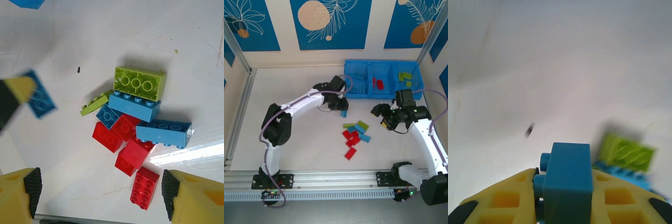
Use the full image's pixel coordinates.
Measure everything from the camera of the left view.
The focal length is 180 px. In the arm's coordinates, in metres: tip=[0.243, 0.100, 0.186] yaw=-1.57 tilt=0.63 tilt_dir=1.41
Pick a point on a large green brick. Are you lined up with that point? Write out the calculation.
Large green brick: pixel (140, 83)
Spot straight below the gripper: (184, 98)
Gap right in the picture ≈ -0.051 m
Gap up in the picture ≈ 0.015 m
Picture right, in the arm's axes = (cos(yaw), sin(yaw)) = (cos(-1.57), sin(-1.57)) = (0.001, -1.000)
Picture up, in the arm's axes = (-sin(yaw), cos(yaw)) = (1.000, 0.001)
Move = gap right * picture right + gap up * picture up = -0.051 * (0.001, -1.000) + 0.015 * (1.000, 0.001) = (0.015, 0.051) m
Goal = tip + move = (0.243, 0.100) + (0.015, 0.051) = (0.258, 0.151) m
Distance to move = sqrt(0.015^2 + 0.051^2) = 0.053 m
Lined up (within 0.02 m)? 0.053 >= 0.02, so no
